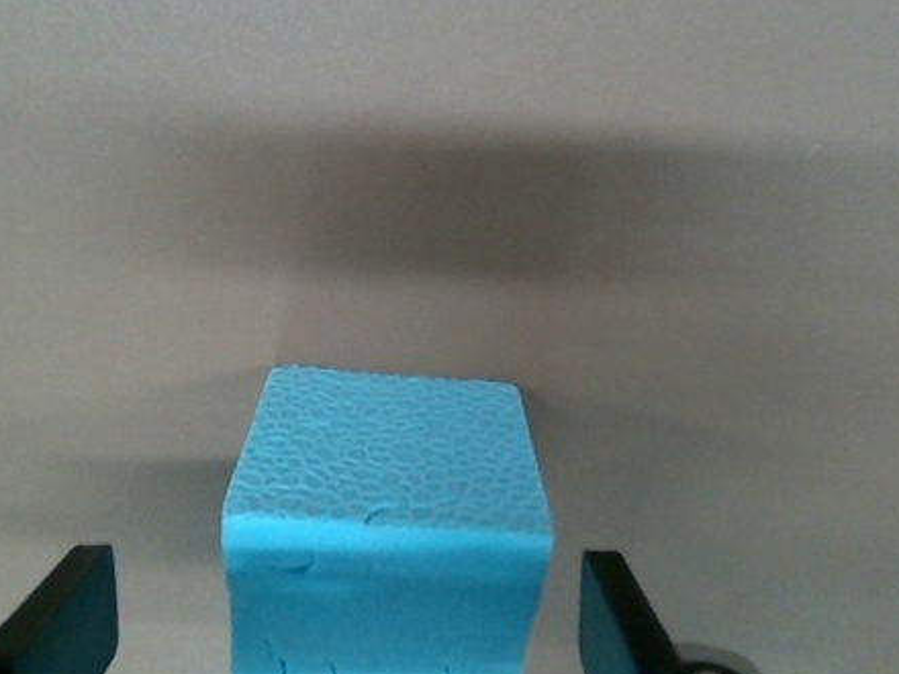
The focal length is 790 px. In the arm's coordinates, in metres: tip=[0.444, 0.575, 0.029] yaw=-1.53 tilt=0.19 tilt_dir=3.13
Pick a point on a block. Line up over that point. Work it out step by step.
Block: pixel (387, 523)
Going straight down, the gripper lands at: (355, 568)
Offset right in the image ≈ 0.008 m
Offset up in the image ≈ 0.024 m
Image right, in the arm's axes = (cos(yaw), sin(yaw)) = (cos(-1.53), sin(-1.53)) = (0.041, -0.999)
Image up, in the arm's axes = (-sin(yaw), cos(yaw)) = (0.999, 0.041)
Move = offset right · image right + offset up · image up = 0.008 · (0.041, -0.999) + 0.024 · (0.999, 0.041) = (0.024, -0.007) m
New position = tip + move = (0.444, 0.575) + (0.024, -0.007) = (0.468, 0.568) m
Length of the move = √(0.024² + (-0.007)²) = 0.025 m
Lined up already (within 0.02 m)? 0.025 ≥ 0.02, so no
